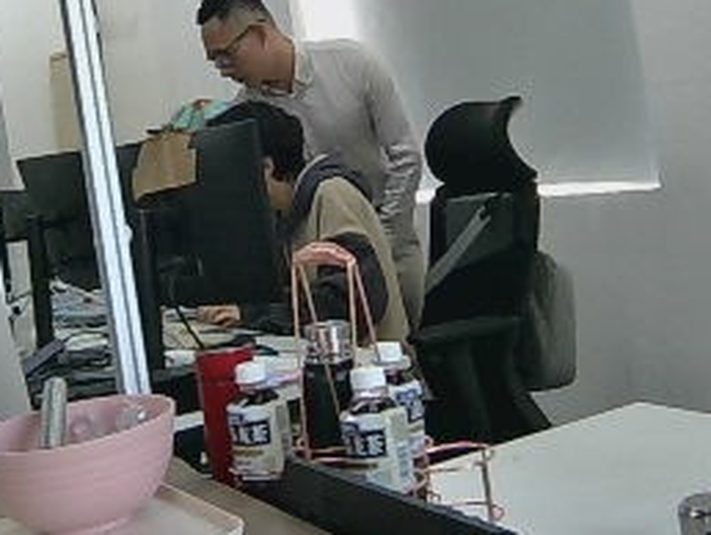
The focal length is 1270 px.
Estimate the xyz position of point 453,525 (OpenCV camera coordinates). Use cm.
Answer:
(7.0, 18.6, 96.8)

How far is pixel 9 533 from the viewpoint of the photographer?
1.237m

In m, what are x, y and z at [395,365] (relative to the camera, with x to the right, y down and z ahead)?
(0.038, 0.094, 1.272)

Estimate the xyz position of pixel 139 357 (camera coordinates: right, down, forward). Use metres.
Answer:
(-0.242, 0.100, 1.432)

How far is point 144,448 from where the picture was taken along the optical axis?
119.3cm

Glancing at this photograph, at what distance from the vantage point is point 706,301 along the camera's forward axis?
11.034 ft

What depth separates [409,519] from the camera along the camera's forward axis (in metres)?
1.018

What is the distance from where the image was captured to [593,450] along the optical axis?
5.274 ft

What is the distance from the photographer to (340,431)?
1205 mm

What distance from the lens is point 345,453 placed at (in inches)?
47.73

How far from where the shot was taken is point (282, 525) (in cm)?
116.1

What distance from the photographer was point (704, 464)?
4.919 ft
